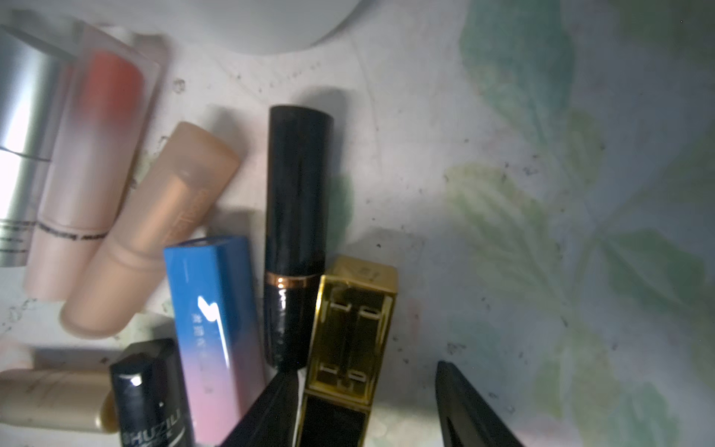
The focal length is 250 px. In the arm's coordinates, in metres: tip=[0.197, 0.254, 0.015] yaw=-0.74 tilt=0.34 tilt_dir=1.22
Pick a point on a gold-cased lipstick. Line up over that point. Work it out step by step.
Gold-cased lipstick: at (350, 310)
Going straight down, the gripper lands at: (362, 375)
Gap right in the picture ~ -0.002 m
Gap up in the picture ~ 0.029 m
Picture right, in the arm's axes = (cos(yaw), sin(yaw)) = (cos(-0.74), sin(-0.74)) = (0.738, -0.674)
Picture up, in the arm's axes = (-sin(yaw), cos(yaw)) = (0.674, 0.738)
Move = gap right * picture right + gap up * picture up = -0.002 * (0.738, -0.674) + 0.029 * (0.674, 0.738) = (0.018, 0.023) m
Goal = tip + move = (0.197, 0.254) + (0.018, 0.023) = (0.215, 0.277) m
Distance to move = sqrt(0.018**2 + 0.023**2) = 0.029 m
Lined up to begin with (within 0.02 m)? 0.029 >= 0.02, so no
